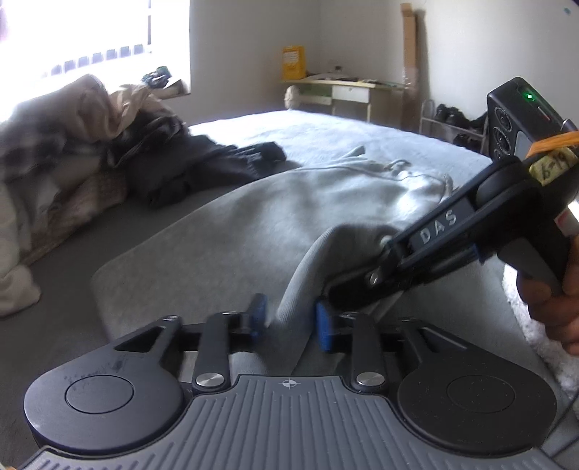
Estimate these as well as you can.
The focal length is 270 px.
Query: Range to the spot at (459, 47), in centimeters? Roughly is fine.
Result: 118 centimeters
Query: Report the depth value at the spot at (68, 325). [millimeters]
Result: 181 millimeters
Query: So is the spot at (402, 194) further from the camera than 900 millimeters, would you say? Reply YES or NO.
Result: NO
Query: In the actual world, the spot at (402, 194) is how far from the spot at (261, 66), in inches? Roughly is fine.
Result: 73 inches
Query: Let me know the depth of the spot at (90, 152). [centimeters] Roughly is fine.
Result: 32 centimeters
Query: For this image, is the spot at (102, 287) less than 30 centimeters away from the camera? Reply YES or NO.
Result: YES
